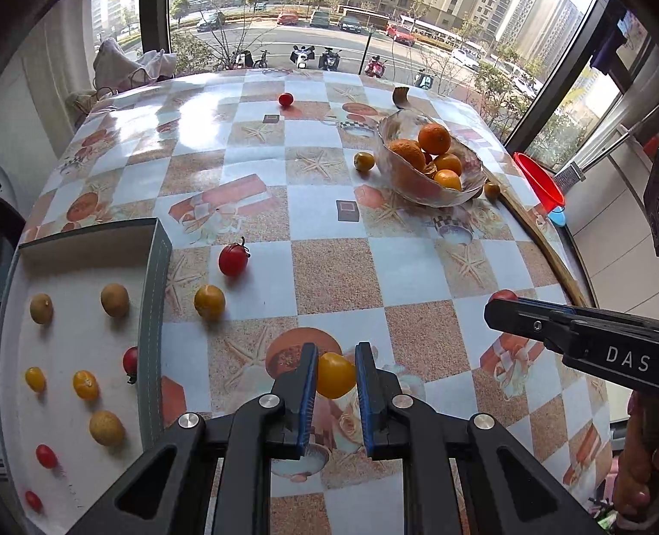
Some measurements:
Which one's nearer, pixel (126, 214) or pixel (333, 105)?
Pixel (126, 214).

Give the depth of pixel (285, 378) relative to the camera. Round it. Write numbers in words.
Nine centimetres.

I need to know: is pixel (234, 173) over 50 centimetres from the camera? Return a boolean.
False

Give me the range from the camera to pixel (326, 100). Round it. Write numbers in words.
Thirty-four centimetres.

